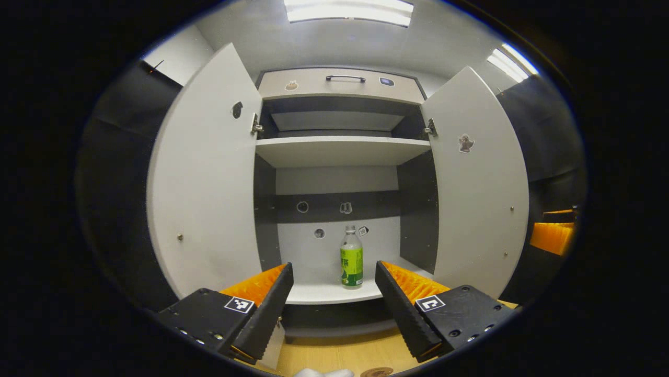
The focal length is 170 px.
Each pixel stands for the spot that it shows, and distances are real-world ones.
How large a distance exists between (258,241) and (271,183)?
0.771 ft

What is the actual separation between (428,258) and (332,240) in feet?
1.12

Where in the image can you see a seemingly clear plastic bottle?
(352, 257)

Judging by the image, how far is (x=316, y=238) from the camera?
58.4 cm

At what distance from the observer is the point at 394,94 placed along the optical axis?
38.5 centimetres

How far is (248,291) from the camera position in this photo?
3.37 inches

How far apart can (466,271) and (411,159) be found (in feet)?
1.41

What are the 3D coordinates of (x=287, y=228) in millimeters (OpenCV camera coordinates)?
(-179, 147, 572)

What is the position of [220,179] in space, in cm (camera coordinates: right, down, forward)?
(-17.1, -1.9, 20.2)

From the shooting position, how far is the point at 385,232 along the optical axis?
62.1 cm

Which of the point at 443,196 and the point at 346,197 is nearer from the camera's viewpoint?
the point at 443,196

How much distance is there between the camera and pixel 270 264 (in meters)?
0.42

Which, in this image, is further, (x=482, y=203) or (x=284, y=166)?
(x=284, y=166)

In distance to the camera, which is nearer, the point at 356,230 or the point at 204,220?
the point at 204,220

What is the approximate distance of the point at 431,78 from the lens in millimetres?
1453

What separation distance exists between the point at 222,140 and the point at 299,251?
0.50m

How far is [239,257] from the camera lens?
0.769 feet

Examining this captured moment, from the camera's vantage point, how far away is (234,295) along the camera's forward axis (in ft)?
0.25
